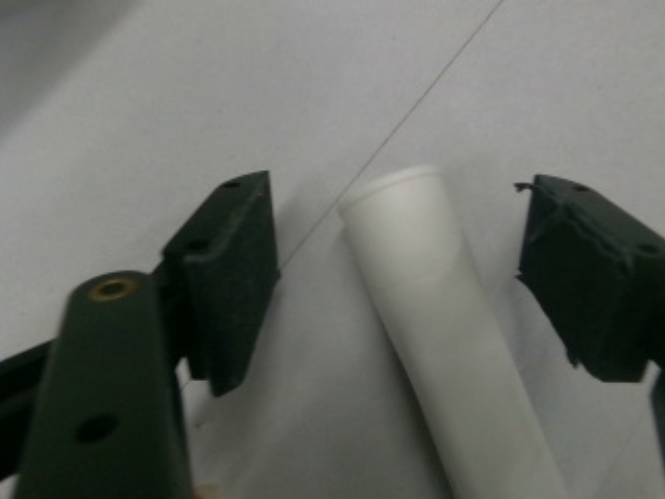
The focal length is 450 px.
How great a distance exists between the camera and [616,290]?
6.9cm

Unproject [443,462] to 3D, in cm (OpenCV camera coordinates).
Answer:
(2.2, 4.3, 8.8)

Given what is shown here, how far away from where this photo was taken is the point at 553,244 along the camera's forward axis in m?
0.088

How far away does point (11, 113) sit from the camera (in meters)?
0.116

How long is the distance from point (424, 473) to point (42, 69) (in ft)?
0.445

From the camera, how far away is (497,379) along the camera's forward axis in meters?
0.085

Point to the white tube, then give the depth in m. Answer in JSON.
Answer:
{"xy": [439, 312], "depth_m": 0.086}

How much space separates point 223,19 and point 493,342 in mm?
105

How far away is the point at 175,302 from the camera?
76 mm

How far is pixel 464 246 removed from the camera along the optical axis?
9.3cm

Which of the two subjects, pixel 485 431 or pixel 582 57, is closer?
pixel 485 431

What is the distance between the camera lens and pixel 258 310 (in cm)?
9.0

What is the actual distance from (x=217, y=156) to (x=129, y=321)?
2.28 inches

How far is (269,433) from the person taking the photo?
0.343 feet

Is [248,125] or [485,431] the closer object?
[485,431]

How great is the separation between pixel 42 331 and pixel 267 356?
0.168 ft

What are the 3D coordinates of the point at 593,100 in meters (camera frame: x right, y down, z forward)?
(0.072, -0.041, 0.118)
